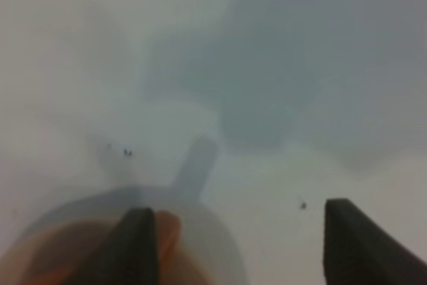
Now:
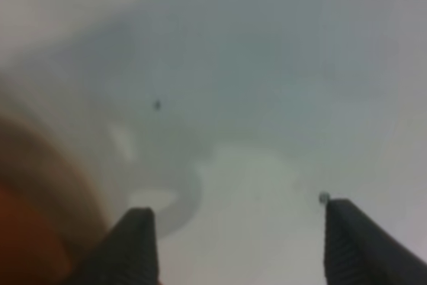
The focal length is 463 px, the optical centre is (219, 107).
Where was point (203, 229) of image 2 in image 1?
out of view
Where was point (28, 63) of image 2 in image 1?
[193, 181]
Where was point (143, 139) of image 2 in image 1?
[284, 234]
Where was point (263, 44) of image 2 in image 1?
[376, 145]
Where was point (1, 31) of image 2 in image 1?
[174, 160]
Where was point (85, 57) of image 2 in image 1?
[233, 172]
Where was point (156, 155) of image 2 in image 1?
[296, 247]
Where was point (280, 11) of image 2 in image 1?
[387, 116]
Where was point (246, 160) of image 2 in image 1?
hidden
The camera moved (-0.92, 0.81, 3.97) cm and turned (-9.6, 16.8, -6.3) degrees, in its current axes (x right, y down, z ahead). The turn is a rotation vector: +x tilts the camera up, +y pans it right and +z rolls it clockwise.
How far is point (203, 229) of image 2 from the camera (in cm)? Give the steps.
In image 1: out of view, so can't triangulate
Estimated depth ~ 16.9 cm
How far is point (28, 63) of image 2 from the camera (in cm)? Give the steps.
In image 1: (193, 181)
Lens distortion: small
Corrected for the turn = (193, 181) rotated by (9.6, -16.8, 6.3) degrees = (47, 93)
Shift in y = 93 - 63 = 30 px
Pixels from centre = 93 - 107 = -14 px
Depth = (focal length * move down - pixels from centre * move ahead) / shift = (463 * 0.81 - (-14) * 3.97) / 30 = (375.03 - (-55.58)) / 30 = 430.61 / 30 = 14.4 cm
